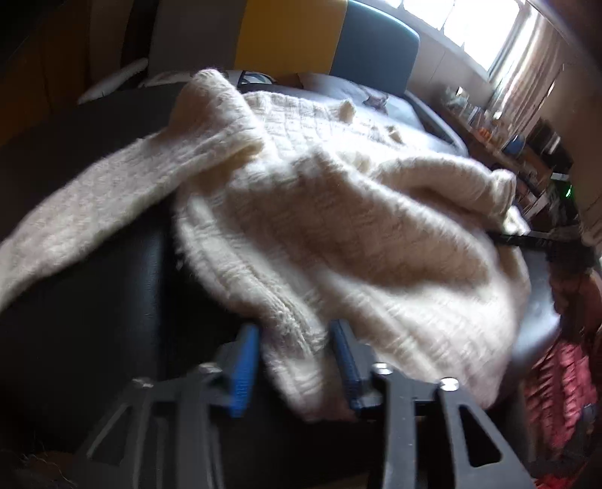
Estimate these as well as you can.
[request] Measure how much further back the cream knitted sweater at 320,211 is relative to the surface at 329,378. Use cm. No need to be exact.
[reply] roughly 3 cm
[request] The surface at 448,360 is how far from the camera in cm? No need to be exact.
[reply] roughly 11 cm
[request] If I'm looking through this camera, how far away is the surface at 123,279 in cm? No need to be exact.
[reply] roughly 11 cm
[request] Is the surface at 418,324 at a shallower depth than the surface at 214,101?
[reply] yes
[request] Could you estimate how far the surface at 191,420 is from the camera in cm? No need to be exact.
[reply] roughly 5 cm
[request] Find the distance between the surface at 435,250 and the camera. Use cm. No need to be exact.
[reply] roughly 14 cm
